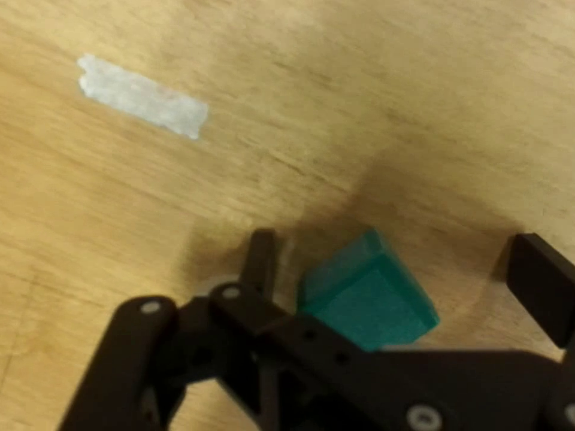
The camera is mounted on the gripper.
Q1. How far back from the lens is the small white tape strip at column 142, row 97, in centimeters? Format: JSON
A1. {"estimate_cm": 14.4}

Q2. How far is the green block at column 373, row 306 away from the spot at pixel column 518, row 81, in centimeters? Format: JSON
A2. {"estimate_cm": 8.6}

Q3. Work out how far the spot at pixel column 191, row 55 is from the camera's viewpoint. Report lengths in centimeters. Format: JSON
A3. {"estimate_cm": 14.0}

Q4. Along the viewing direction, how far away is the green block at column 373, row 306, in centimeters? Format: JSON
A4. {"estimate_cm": 13.6}

